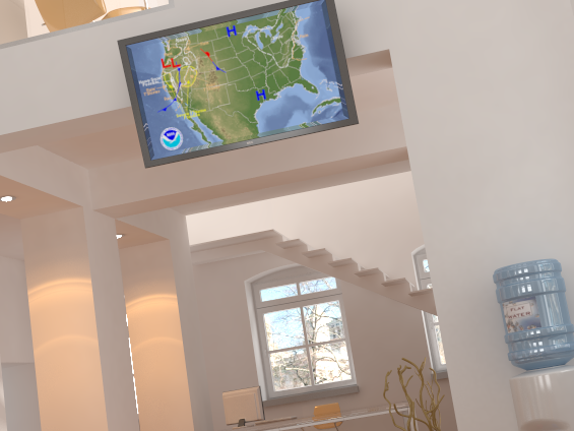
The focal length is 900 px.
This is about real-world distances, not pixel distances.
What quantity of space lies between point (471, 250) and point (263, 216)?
7.18m

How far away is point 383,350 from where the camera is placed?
11646mm

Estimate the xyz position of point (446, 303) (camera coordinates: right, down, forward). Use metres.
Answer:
(0.94, 0.52, 5.26)

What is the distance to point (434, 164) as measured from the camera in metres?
5.41

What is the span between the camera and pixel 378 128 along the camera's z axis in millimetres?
8062

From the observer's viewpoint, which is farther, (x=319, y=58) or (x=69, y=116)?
(x=69, y=116)

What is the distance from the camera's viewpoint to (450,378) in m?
5.19

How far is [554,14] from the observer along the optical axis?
5393 millimetres

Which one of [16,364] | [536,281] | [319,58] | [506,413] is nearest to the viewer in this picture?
[536,281]

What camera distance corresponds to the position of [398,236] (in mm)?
11843

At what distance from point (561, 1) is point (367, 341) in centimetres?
699

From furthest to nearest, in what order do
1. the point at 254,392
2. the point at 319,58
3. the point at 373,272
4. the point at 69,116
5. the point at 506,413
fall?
1. the point at 373,272
2. the point at 254,392
3. the point at 69,116
4. the point at 319,58
5. the point at 506,413

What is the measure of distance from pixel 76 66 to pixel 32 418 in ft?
24.6

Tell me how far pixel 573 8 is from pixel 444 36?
0.78 meters

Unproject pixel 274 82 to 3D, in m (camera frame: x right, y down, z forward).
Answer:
(-0.07, -0.82, 5.58)

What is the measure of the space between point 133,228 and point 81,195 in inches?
50.9

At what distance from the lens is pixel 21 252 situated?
12.0 metres

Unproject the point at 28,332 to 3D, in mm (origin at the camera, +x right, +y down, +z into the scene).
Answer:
(-3485, 1589, 12325)

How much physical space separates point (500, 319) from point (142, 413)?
6.06 metres

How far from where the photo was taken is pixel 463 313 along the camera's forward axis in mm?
5231

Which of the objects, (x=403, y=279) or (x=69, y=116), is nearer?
(x=69, y=116)

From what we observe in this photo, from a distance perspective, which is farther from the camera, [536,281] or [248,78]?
[248,78]

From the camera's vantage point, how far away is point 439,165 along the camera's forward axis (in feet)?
17.7
